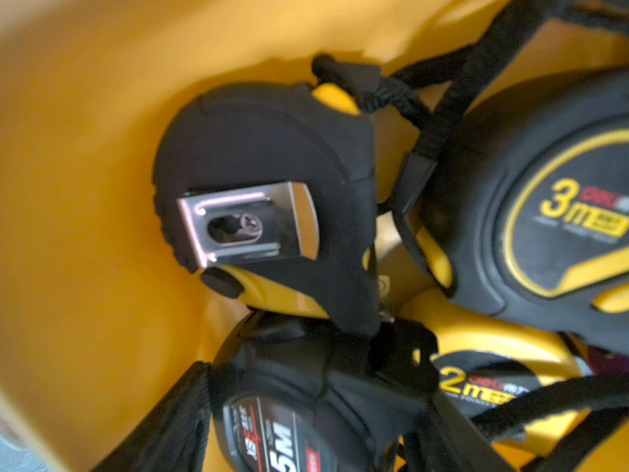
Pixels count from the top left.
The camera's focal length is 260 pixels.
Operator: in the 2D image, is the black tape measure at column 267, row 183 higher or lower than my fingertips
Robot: higher
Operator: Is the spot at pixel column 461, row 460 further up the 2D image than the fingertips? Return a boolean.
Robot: false
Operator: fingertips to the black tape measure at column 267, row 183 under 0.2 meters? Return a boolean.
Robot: true
